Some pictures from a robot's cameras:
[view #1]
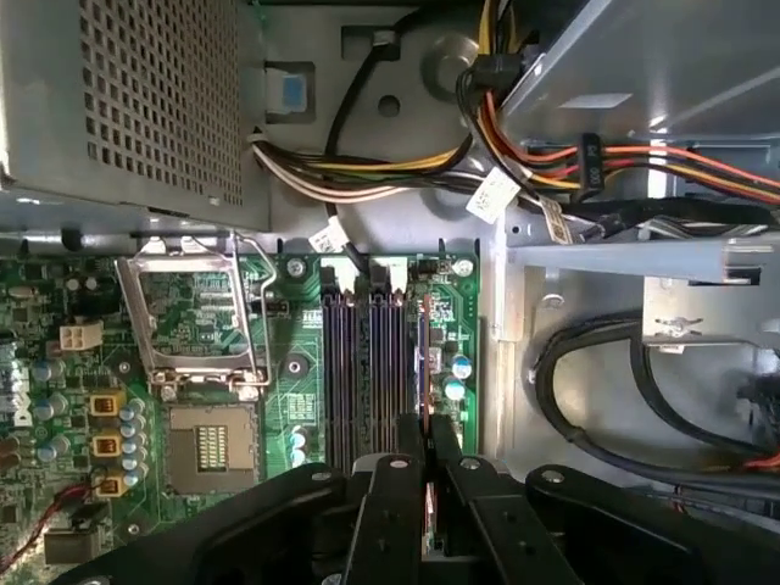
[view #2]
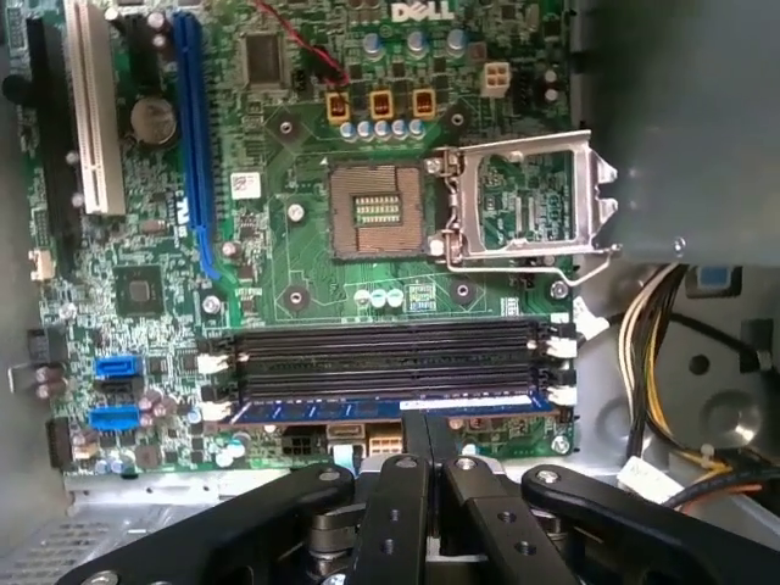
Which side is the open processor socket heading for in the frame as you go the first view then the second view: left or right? right
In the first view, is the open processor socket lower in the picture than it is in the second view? yes
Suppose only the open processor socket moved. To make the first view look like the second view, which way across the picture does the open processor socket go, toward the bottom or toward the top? toward the top
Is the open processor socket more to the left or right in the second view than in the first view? right
